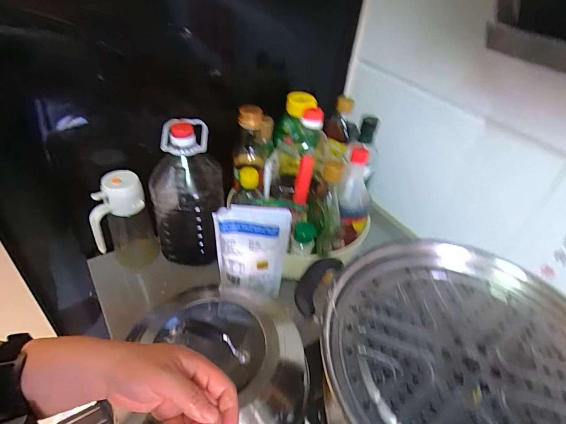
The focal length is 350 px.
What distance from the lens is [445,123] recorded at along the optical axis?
1.920 ft

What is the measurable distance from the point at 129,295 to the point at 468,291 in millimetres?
606

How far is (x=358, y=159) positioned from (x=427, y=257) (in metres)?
0.21

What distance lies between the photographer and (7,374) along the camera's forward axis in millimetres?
308

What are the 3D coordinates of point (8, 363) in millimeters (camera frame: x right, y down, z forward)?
(-241, 133, 310)

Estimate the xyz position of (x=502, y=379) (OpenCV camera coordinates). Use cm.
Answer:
(20.8, 15.8, 33.4)

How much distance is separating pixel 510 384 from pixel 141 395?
335 mm

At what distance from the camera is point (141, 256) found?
27.52 inches

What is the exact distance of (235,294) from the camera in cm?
54.4

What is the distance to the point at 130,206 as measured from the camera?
1.963ft

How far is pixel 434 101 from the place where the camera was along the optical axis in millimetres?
591

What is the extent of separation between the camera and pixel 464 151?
0.57 metres

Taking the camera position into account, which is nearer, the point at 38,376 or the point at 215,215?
the point at 38,376

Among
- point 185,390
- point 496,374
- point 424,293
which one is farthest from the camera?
point 424,293

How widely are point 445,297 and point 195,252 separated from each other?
44.3 centimetres

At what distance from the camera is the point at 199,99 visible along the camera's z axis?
951mm

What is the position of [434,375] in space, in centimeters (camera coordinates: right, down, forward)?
(14.1, 15.2, 32.9)

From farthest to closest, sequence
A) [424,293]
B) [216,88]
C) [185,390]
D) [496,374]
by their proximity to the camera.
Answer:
[216,88]
[424,293]
[496,374]
[185,390]

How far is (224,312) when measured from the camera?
0.54m

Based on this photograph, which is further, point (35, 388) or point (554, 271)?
point (554, 271)

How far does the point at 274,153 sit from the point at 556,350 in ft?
1.62

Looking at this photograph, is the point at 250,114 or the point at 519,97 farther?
the point at 250,114

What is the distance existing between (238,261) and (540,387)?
40.6 cm
